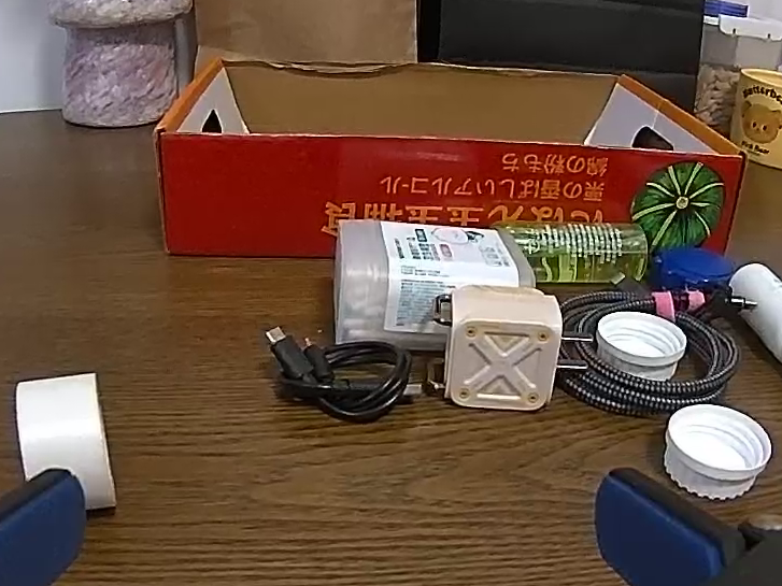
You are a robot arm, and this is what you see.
### If the wrist camera were aimed at the white tape roll, which way should it pan to aim at the cream charger cube at (x=500, y=365), left or right?
Right

### After spinning the image half a turn, is the white tape roll on the right-hand side?
Yes

### Asked to hand over the right-hand one of the two as seen in the picture, which would you give, the cream charger cube at (x=500, y=365) or the loose white cap at (x=715, y=451)?
The loose white cap

